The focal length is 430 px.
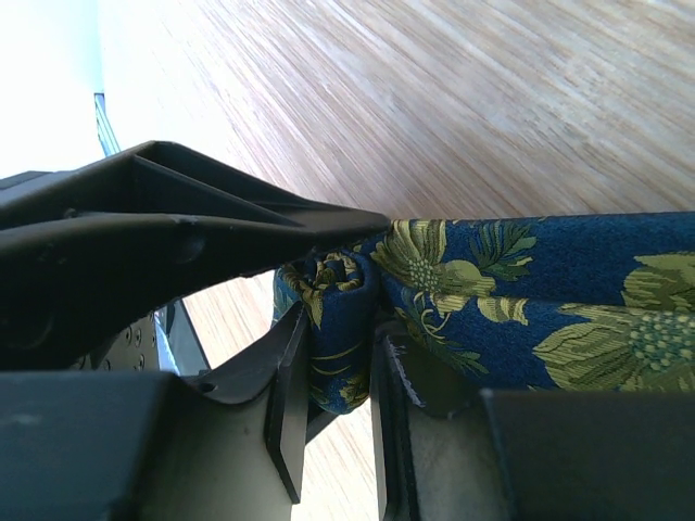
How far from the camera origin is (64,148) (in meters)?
0.689

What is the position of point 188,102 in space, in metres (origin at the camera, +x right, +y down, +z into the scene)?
(-0.115, -0.112, 0.301)

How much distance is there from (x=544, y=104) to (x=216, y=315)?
303mm

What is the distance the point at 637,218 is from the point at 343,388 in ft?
0.282

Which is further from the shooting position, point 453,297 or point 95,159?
point 95,159

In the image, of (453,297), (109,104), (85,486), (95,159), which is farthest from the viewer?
(95,159)

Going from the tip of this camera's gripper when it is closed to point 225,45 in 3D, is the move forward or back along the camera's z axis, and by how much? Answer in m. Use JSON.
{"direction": "forward", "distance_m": 0.083}

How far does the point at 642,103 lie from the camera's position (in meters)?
0.081

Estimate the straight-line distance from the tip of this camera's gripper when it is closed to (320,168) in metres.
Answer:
0.064

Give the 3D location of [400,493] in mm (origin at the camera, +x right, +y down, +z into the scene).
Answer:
(10, 45, 81)

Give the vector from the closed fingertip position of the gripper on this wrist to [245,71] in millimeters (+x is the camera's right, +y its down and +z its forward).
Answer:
(-50, -115, 68)

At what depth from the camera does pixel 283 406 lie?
0.255 ft

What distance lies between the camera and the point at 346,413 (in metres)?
0.132

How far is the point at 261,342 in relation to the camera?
10.3cm

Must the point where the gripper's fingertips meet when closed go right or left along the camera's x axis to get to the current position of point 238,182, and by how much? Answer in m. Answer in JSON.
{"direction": "left", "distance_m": 0.033}

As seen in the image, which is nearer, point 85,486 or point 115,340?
point 85,486

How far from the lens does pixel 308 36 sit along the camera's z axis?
0.167m

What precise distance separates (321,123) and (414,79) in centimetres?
5.3

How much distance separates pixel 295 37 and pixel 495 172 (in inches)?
4.39

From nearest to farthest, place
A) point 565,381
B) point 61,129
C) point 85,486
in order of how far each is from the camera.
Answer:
point 85,486 < point 565,381 < point 61,129

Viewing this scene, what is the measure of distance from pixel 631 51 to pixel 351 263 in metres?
0.084

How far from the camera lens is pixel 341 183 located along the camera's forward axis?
0.168 meters

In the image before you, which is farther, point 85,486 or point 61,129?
point 61,129

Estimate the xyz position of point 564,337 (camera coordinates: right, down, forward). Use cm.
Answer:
(4.7, 1.7, 9.3)

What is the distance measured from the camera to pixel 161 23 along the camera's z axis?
31.6 cm

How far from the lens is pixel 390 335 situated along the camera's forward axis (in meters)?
0.111
